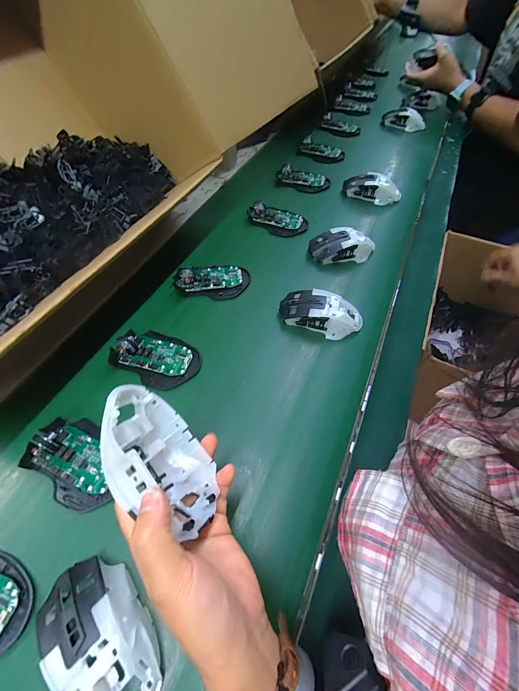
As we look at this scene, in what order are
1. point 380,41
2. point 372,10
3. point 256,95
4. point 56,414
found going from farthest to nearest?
point 380,41 → point 372,10 → point 256,95 → point 56,414

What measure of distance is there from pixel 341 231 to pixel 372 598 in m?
0.47

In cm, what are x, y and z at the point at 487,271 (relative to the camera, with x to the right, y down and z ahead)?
(39.7, -12.9, 51.4)

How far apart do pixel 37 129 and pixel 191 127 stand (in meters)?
0.27

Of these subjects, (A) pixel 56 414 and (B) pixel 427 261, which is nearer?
(A) pixel 56 414

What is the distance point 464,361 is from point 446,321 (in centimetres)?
10.9

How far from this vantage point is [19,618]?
244 millimetres

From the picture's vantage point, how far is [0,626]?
0.787ft

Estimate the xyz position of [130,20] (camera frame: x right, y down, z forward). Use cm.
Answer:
(-17.5, -44.0, 40.0)

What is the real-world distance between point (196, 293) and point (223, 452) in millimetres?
241

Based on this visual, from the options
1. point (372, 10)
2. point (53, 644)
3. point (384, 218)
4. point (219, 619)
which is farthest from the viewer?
point (372, 10)

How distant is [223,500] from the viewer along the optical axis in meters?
0.24

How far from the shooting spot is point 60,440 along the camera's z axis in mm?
319

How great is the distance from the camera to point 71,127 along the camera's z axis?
0.53 metres

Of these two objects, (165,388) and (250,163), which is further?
(250,163)

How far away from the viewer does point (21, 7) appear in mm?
459

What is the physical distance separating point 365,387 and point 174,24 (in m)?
0.76

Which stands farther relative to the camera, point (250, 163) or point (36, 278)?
point (250, 163)

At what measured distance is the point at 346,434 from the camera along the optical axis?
0.35m

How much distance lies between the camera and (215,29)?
532 millimetres

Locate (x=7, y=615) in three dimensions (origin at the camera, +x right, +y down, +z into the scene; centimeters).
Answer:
(-20.8, 22.3, 24.4)

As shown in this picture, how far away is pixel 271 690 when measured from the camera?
167 mm

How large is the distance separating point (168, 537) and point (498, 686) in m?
0.15
